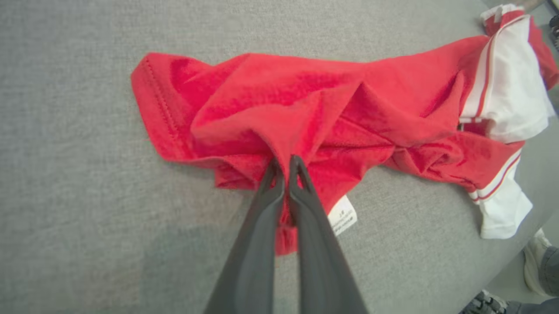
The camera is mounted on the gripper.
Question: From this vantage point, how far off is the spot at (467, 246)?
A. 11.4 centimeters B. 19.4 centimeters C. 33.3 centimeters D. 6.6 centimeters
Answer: B

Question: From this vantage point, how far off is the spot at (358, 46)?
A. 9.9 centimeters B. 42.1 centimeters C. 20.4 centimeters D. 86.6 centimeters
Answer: C

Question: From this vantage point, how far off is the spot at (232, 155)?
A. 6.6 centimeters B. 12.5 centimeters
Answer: B

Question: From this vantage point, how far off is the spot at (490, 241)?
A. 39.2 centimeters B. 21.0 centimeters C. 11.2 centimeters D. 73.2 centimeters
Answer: B

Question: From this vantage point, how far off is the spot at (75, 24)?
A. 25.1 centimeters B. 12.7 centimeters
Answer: B

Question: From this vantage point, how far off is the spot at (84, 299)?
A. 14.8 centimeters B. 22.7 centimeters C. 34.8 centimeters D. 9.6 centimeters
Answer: D

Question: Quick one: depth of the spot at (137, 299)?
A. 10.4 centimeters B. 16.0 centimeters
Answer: A

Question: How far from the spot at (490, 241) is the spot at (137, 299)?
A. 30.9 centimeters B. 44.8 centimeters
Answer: A

